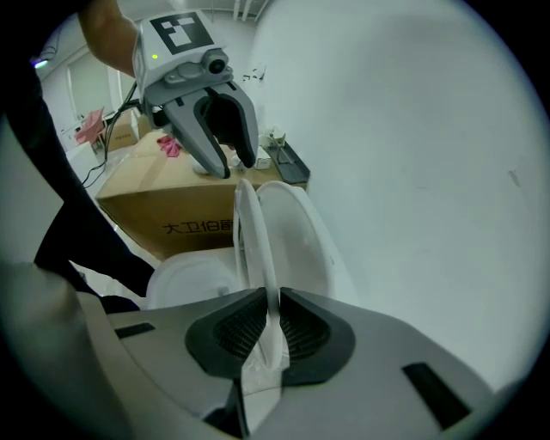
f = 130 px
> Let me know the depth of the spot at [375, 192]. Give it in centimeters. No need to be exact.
26 cm
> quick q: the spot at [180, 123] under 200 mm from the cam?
Yes
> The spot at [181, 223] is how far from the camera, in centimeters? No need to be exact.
49 cm
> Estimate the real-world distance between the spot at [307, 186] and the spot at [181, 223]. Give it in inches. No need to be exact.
22 in
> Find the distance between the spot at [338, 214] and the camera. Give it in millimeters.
380 mm
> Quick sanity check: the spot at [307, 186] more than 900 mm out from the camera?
No
